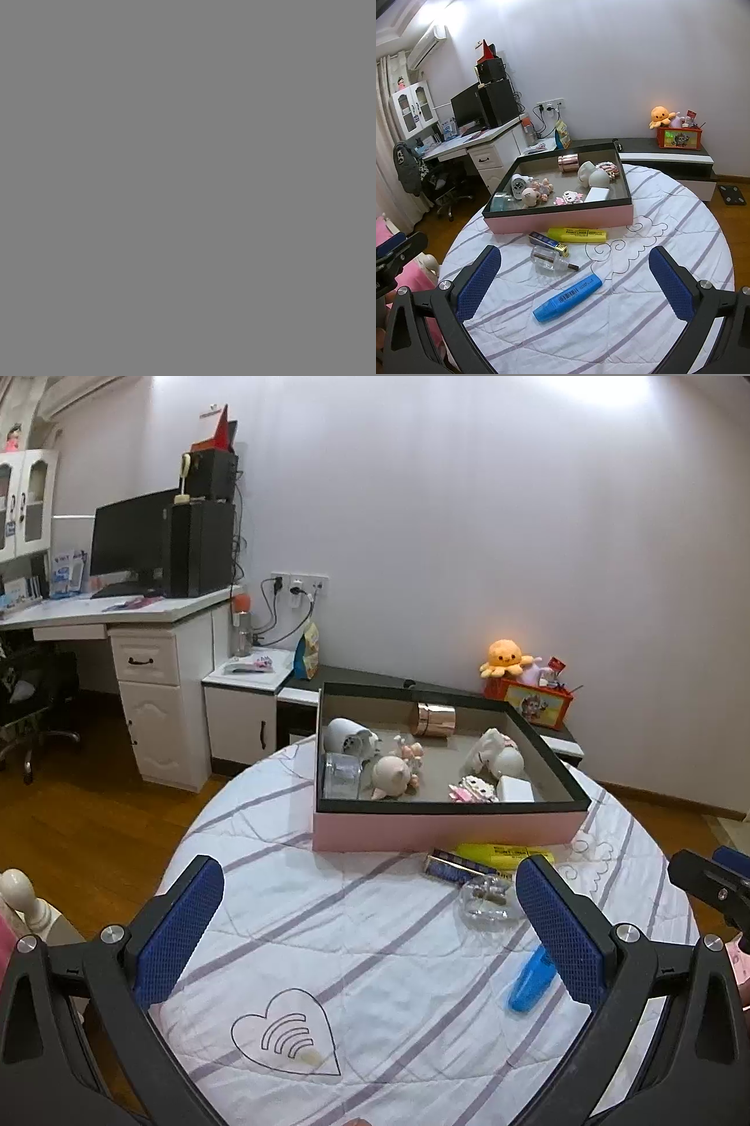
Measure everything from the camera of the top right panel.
does the copper-coloured cylinder near <568, 162> exceed 900 mm in distance from the camera
Answer yes or no.
=> no
Now find how far the pink tray near <560, 220> is from the white block near <598, 195>. (in millimeters) No need to be exact.
=> Approximately 89 mm.
Need to know if the striped quilt near <663, 207> is further from the camera than the blue highlighter near <568, 297>. Answer yes or no.
=> yes
Tell me if the pink tray near <560, 220> is beyond 500 mm from the camera. Answer yes or no.
=> no
What's the camera's distance to the white block near <598, 195> (millimeters)? No need to be exact.
=> Looks like 331 mm.
Tell me: the yellow highlighter near <577, 235> or the point at <573, 47>, which is nearer the camera?
=> The yellow highlighter near <577, 235> is nearer.
Let me know the depth of the dark blue box near <548, 243>. (in millimeters) No need to be exact.
=> 277 mm.
